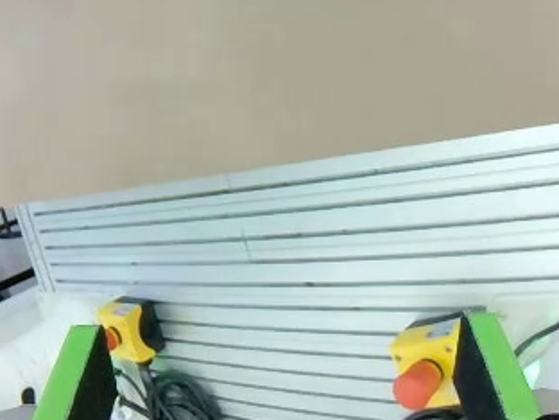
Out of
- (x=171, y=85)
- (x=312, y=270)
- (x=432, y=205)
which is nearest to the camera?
(x=171, y=85)

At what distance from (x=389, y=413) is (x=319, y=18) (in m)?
0.483

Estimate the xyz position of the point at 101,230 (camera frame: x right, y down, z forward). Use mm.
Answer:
(-267, 34, 950)

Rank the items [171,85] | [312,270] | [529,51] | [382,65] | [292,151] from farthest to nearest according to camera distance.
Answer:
[312,270], [171,85], [292,151], [382,65], [529,51]

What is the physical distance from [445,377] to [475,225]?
14.8cm

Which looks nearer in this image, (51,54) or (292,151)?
(292,151)

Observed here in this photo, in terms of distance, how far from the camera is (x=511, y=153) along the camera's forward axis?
0.548 meters

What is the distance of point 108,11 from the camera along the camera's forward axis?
58.3 centimetres

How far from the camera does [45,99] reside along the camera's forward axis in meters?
0.688

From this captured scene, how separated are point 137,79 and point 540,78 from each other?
0.367 meters

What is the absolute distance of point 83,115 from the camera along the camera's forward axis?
0.655 metres

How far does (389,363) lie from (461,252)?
17.3 centimetres

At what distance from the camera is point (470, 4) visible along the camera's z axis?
39.0 cm

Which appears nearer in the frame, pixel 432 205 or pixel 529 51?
pixel 529 51

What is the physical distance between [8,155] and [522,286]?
0.620 meters

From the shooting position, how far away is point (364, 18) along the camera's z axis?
437mm

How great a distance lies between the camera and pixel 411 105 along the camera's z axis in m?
0.441

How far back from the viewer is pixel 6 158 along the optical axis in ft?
2.563

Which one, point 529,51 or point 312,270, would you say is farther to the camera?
point 312,270

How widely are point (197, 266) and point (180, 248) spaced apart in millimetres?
35

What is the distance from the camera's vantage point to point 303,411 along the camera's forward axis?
0.826m

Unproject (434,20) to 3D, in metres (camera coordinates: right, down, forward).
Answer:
(0.103, -0.124, 0.408)

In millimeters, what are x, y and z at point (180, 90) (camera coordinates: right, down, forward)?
(-88, -105, 563)
